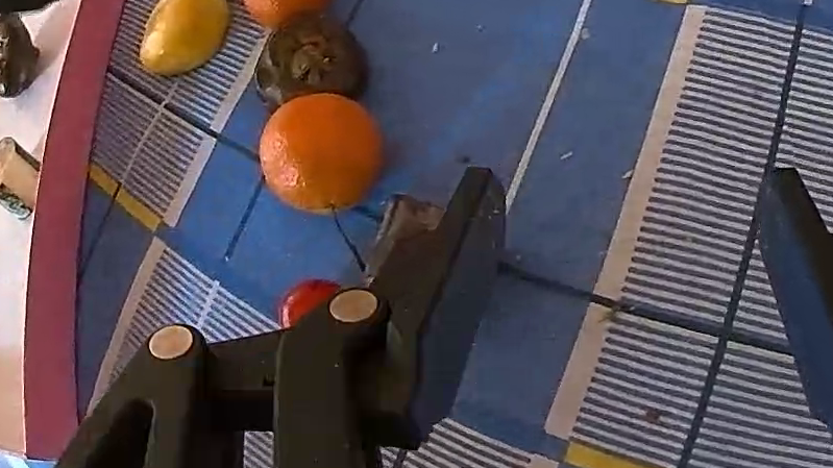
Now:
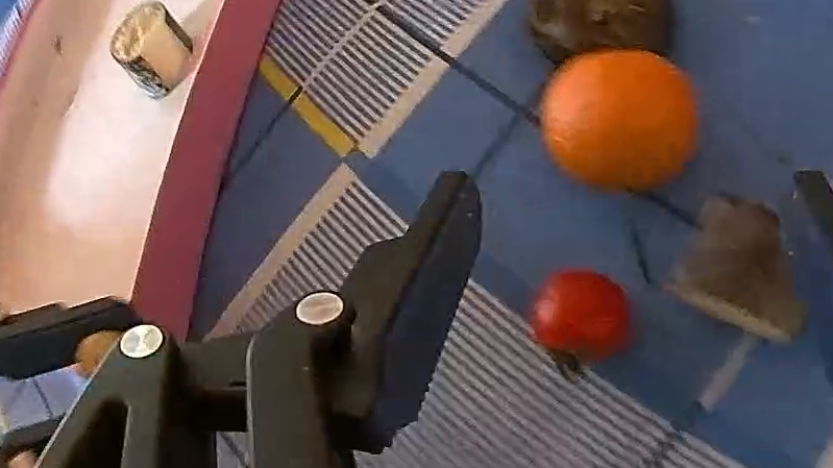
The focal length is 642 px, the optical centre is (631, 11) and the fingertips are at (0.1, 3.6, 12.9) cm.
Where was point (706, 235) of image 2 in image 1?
[381, 232]
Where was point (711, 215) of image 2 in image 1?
[385, 215]
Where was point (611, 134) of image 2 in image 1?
[301, 167]
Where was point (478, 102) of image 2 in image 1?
[239, 165]
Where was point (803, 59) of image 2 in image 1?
[476, 71]
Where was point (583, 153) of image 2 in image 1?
[286, 186]
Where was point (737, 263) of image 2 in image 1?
[401, 251]
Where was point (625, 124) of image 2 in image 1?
[310, 156]
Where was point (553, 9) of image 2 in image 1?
[269, 76]
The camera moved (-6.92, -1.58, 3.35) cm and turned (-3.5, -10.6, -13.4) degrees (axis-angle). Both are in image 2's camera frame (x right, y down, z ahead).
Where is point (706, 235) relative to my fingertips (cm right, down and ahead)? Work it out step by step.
Same point in image 1: (381, 232)
Lens distortion: too large to triangulate
Depth by eye ≈ 14.6 cm
Right of the camera ≈ 1.8 cm
Down from the camera ≈ 5.3 cm
Offset = (right, down, depth) − fingertips = (1.8, 5.3, 14.6) − (0.1, 3.6, 12.9) = (1.7, 1.7, 1.7) cm
Between the fingers? no
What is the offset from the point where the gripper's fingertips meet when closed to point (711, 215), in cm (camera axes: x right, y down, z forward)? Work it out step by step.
Same point in image 1: (385, 215)
Lens distortion: too large to triangulate
Depth by eye ≈ 15.0 cm
Right of the camera ≈ 2.0 cm
Down from the camera ≈ 5.0 cm
Offset = (right, down, depth) − fingertips = (2.0, 5.0, 15.0) − (0.1, 3.6, 12.9) = (1.9, 1.4, 2.1) cm
Between the fingers? no
